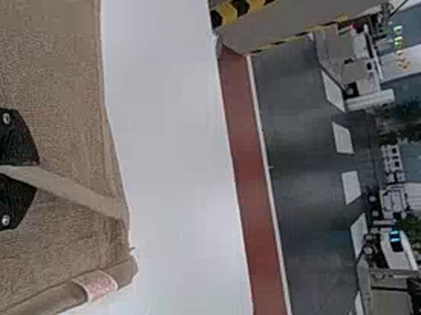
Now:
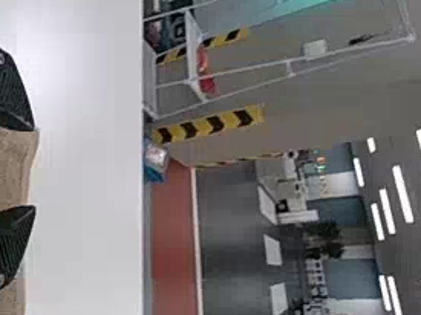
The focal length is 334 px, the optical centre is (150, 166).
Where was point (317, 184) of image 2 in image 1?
[394, 60]
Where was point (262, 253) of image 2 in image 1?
[331, 141]
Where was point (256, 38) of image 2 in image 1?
out of view
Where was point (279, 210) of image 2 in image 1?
[347, 95]
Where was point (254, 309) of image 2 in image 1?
[325, 197]
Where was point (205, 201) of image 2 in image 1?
[265, 90]
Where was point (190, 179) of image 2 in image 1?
[247, 70]
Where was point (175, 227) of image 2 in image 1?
[236, 118]
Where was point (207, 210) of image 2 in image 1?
[267, 100]
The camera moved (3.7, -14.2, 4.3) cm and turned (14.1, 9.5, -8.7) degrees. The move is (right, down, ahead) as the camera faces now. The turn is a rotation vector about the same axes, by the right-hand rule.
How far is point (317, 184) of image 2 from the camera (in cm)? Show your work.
Match in image 1: (394, 60)
Lens distortion: small
Corrected for the turn = (394, 60) rotated by (-14.1, -9.5, 8.7) degrees = (317, 180)
Shift in y = 180 − 184 = -4 px, too small to triangulate
Depth ≈ 1344.6 cm
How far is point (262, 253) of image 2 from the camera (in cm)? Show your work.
Match in image 1: (331, 141)
Lens distortion: small
Corrected for the turn = (331, 141) rotated by (-14.1, -9.5, 8.7) degrees = (263, 245)
Shift in y = 245 − 253 = -8 px, too small to triangulate
Depth ≈ 594.8 cm
